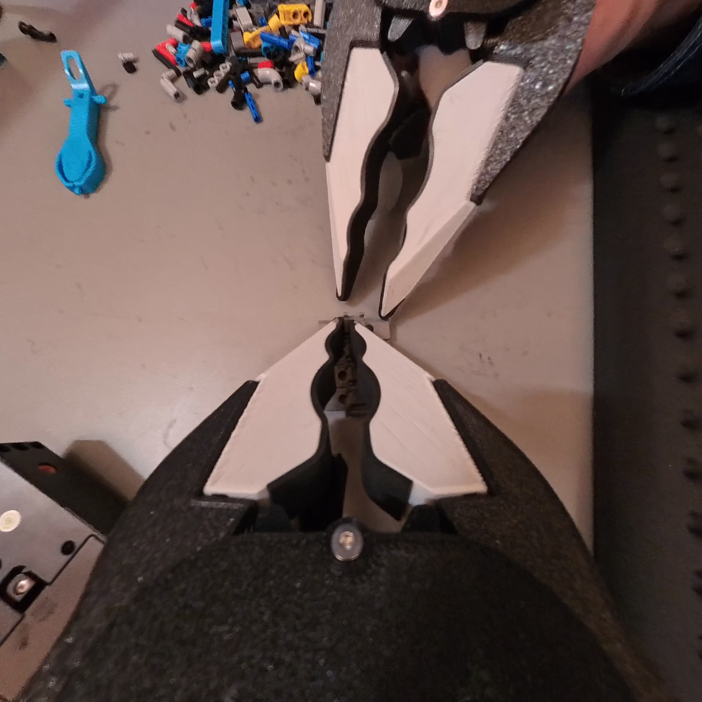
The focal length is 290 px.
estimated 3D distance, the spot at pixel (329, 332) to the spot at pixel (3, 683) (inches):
6.5
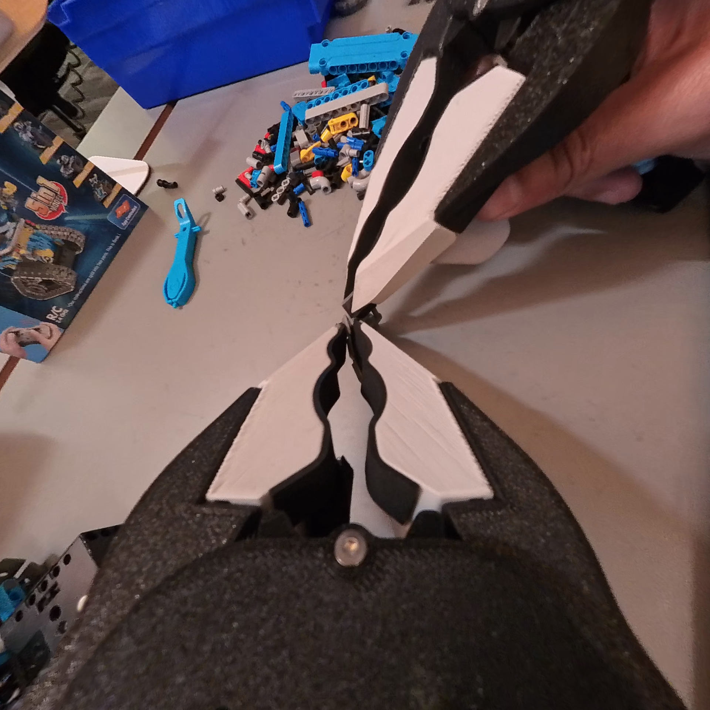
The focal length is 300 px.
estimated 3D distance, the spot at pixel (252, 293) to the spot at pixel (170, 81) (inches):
13.6
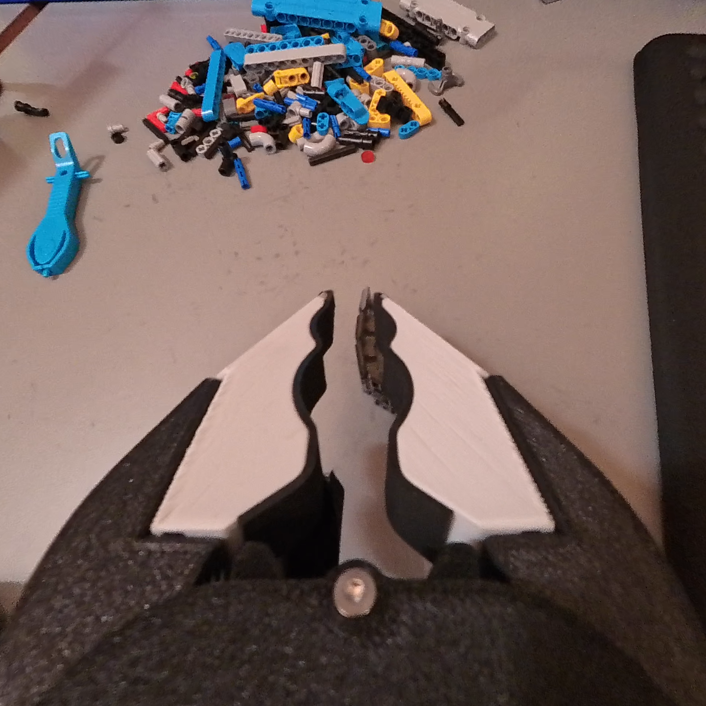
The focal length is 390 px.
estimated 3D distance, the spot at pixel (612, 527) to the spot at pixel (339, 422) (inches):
5.1
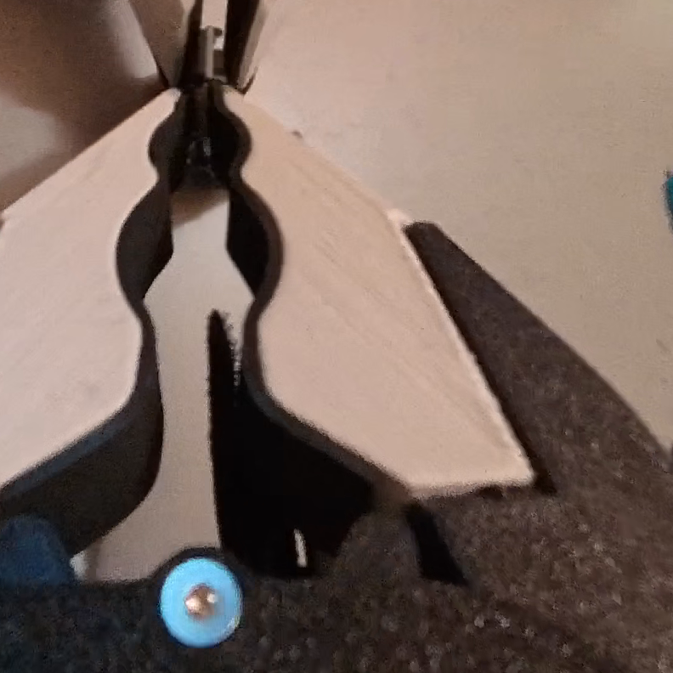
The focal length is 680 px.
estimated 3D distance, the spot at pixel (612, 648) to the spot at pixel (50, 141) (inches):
5.4
